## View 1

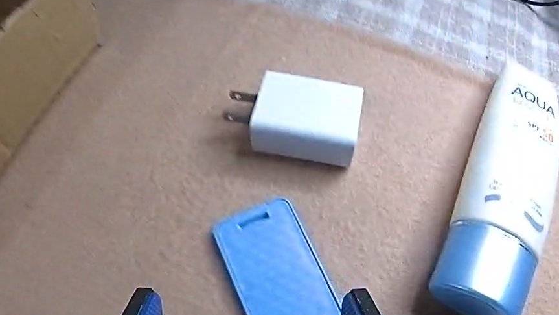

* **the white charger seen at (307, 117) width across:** 0.039 metres
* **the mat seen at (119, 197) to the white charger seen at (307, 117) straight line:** 0.096 metres
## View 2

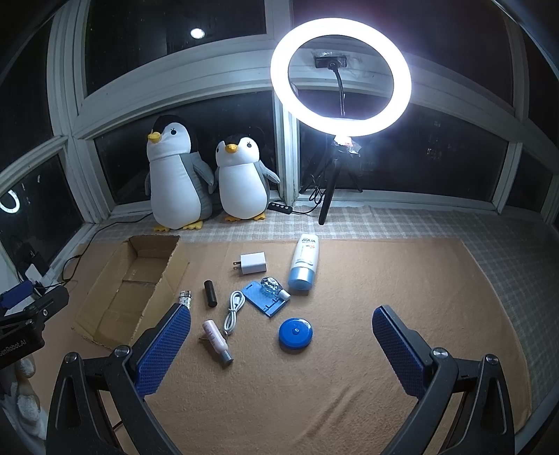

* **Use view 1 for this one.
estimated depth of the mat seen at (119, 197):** 0.187 metres
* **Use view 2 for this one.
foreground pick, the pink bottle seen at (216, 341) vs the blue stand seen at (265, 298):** The pink bottle
